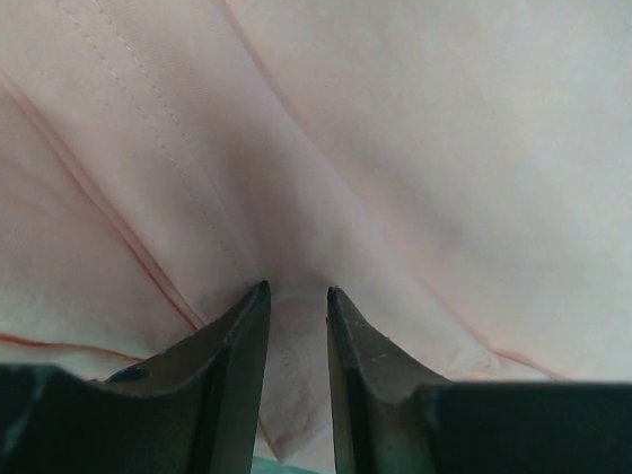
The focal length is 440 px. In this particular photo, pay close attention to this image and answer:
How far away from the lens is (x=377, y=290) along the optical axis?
17.0cm

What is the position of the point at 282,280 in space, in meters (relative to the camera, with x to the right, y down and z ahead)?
(-0.012, 0.015, 0.156)

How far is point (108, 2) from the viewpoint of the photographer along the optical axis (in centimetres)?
11.0

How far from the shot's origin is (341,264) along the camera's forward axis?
16.1cm

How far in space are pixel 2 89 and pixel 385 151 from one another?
11.1 cm

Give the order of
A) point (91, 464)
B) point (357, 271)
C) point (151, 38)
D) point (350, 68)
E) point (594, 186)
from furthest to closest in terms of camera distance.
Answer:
point (594, 186) > point (357, 271) > point (350, 68) > point (151, 38) > point (91, 464)

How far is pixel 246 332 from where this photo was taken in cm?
10.3

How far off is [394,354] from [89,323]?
95 millimetres

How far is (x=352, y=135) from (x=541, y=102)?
3.03 inches

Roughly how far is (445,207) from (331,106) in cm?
6.0

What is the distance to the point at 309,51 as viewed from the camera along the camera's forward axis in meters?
0.132

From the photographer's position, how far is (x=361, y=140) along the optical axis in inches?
5.82

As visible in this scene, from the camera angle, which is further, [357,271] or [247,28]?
[357,271]

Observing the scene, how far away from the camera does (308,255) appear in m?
0.155

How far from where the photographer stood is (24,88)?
11.0cm

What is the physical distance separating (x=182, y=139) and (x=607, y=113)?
167 mm

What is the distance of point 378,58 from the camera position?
0.139 metres

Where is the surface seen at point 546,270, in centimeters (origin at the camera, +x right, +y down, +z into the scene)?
(10.4, 1.5, 19.8)

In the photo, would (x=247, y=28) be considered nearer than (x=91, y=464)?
No

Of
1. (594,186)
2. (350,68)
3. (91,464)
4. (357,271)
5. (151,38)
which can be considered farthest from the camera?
(594,186)

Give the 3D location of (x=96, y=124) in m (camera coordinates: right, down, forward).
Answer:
(-0.059, -0.030, 0.118)

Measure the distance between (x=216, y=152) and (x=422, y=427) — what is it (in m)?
0.114

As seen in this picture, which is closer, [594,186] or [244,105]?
[244,105]
